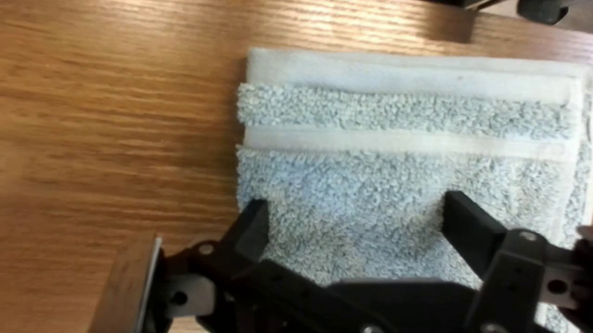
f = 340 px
[request] Guess how far the point at column 388, row 205 is from the lens.
A) 0.149 m B) 0.271 m
[reply] A
[request] distance from the folded light-blue terry towel @ column 380, row 188 to the point at column 431, row 307?
A) 0.043 m B) 0.068 m
[reply] B
[request] Estimate depth: the folded light-blue terry towel @ column 380, row 188.
A) 0.147 m B) 0.101 m
[reply] A
[request] which one is more distant the point at column 431, row 307 or the point at column 40, row 204
A) the point at column 431, row 307 B) the point at column 40, row 204
[reply] B
[request] Depth to the point at column 370, row 23, please.
A) 0.031 m B) 0.067 m C) 0.147 m
[reply] C
